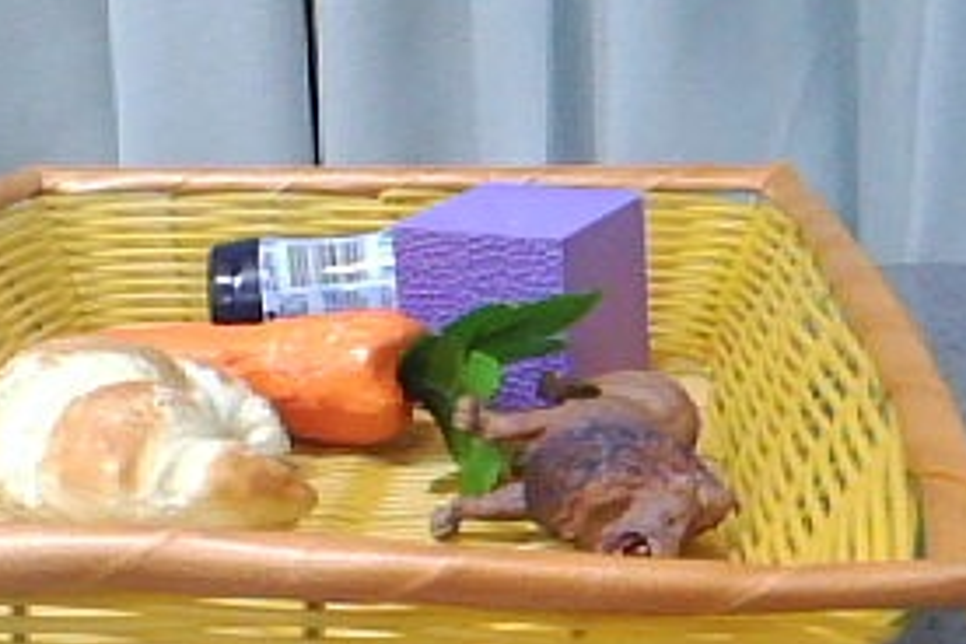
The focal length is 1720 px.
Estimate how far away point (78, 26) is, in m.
0.762
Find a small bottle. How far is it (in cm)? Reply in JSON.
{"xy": [299, 274], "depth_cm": 56.5}
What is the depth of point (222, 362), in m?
0.515
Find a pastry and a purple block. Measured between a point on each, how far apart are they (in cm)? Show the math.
Pastry: at (124, 435), depth ≈ 41.3 cm
Purple block: at (526, 281), depth ≈ 50.9 cm
Difference across the image ≈ 10.9 cm
Depth difference = 50.9 - 41.3 = 9.6 cm
Total distance = √(difference across the image² + depth difference²) = √(10.9² + 9.6²) = 14.5 cm
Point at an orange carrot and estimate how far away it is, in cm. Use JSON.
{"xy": [306, 365], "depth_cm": 50.2}
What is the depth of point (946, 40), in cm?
72.0
